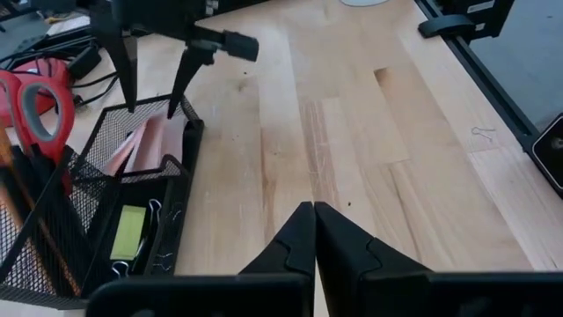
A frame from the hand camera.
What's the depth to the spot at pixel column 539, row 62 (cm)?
The camera is separated from the spot at pixel column 539, row 62 by 125.2 centimeters.
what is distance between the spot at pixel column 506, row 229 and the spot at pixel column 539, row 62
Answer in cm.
From the spot at pixel column 506, row 229 to the spot at pixel column 539, row 62 it is 151.0 centimeters.
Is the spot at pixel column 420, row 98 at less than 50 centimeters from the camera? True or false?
True
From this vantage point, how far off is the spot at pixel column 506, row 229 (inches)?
Seen from the camera, the spot at pixel column 506, row 229 lies at a depth of 8.1 inches.
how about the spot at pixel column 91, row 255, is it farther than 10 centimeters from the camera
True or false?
True
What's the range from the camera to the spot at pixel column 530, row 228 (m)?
The distance from the camera to the spot at pixel column 530, row 228 is 0.203 meters.
